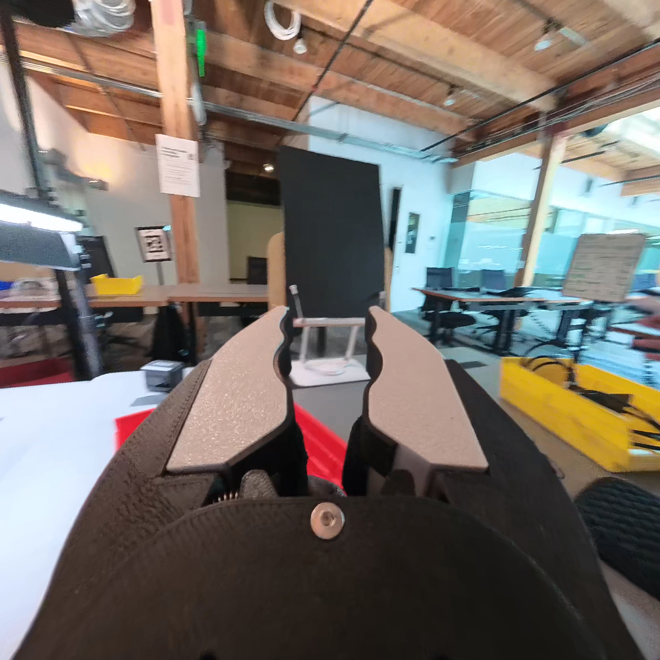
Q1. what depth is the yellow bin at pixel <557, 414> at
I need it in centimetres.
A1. Depth: 54.9 cm.

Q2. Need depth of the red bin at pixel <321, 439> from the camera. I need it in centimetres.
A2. That's 41.2 cm.

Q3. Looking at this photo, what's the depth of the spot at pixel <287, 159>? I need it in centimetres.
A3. The depth is 69.9 cm.

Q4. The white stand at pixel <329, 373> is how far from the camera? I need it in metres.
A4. The depth is 0.766 m.

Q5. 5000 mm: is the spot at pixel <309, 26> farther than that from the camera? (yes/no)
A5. No.

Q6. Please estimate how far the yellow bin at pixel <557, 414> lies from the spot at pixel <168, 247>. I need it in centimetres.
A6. Around 299.0 cm, point to point.

